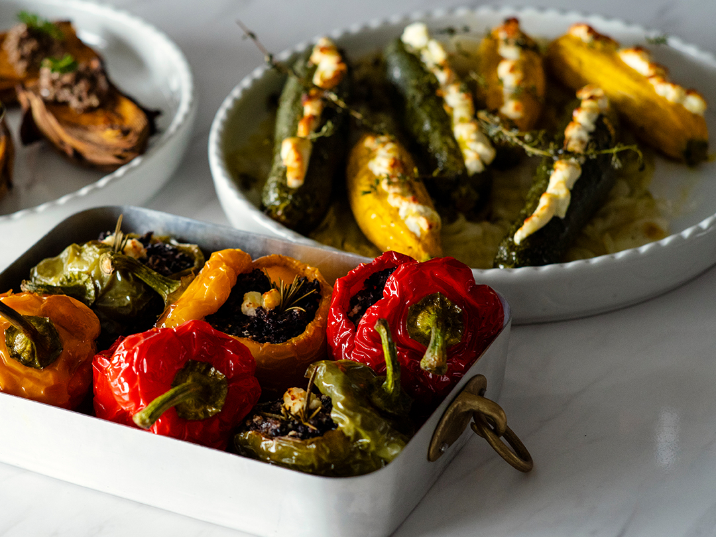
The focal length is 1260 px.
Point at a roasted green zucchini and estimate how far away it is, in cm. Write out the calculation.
Position in the image: (307, 143)
Edges: (294, 229), (325, 38)
Apparent span = sqrt((325 - 294)**2 + (229 - 38)**2) = 193 px
Real span ~ 11.5 cm
Depth = focal length * real span / apparent span = 1260 * 11.5 / 193 = 75.1 cm
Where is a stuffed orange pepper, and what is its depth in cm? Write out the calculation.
Position in the image: (262, 311)
Edges: (195, 278), (325, 341)
Apparent span = sqrt((325 - 195)**2 + (341 - 278)**2) = 144 px
Real span ~ 7.0 cm
Depth = focal length * real span / apparent span = 1260 * 7.0 / 144 = 61.2 cm
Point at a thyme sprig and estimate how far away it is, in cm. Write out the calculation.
Position in the image: (545, 148)
Edges: (477, 117), (642, 162)
Apparent span = sqrt((642 - 477)**2 + (162 - 117)**2) = 171 px
Real span ~ 10.1 cm
Depth = focal length * real span / apparent span = 1260 * 10.1 / 171 = 74.4 cm
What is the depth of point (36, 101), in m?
0.812
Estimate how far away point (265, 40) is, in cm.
94.3
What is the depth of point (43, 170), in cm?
81.5
